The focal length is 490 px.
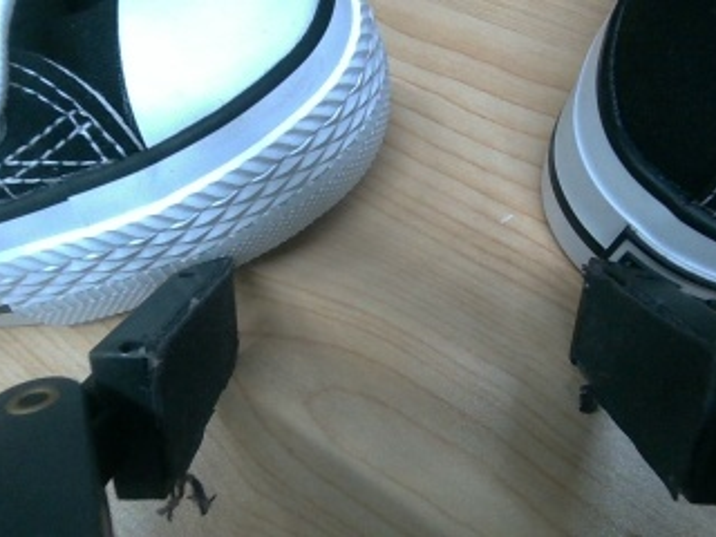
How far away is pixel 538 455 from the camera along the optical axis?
0.097m

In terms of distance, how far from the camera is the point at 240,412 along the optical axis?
0.101 meters

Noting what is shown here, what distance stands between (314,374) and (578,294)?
0.064m

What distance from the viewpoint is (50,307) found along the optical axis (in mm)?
94

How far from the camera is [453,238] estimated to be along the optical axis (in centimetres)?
12.1

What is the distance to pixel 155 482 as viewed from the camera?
6.4 cm

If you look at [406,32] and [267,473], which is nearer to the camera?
[267,473]

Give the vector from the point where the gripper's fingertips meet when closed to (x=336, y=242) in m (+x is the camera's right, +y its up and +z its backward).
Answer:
(-0.014, 0.013, -0.008)

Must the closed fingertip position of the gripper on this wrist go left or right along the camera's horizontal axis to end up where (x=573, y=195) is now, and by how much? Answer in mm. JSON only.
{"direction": "right", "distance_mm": 37}

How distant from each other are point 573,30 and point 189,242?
0.464 ft

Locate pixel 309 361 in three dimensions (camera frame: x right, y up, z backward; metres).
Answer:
(-0.011, -0.020, -0.106)

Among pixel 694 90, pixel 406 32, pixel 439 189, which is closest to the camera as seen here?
pixel 694 90

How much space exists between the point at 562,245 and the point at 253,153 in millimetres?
75

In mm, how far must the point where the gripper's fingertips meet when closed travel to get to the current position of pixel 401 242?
15

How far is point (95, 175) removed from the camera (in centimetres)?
8.2

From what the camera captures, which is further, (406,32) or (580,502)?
(406,32)

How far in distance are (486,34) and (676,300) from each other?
117mm

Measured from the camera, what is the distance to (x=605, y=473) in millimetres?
95

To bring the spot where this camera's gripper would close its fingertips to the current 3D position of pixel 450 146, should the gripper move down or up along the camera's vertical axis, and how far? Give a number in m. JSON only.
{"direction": "up", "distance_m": 0.040}

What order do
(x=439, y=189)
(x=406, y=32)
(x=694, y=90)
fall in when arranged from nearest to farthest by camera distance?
(x=694, y=90)
(x=439, y=189)
(x=406, y=32)

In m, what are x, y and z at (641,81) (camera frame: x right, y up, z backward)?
(0.051, 0.033, -0.086)

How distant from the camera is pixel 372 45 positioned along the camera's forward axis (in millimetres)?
98

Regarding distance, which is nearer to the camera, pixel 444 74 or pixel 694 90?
pixel 694 90

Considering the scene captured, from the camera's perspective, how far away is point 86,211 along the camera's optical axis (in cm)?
8.4

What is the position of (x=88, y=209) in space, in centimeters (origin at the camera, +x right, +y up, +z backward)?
(-4.7, 1.0, -8.4)

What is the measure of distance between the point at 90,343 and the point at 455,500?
0.278 ft

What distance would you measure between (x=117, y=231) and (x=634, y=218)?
93 mm
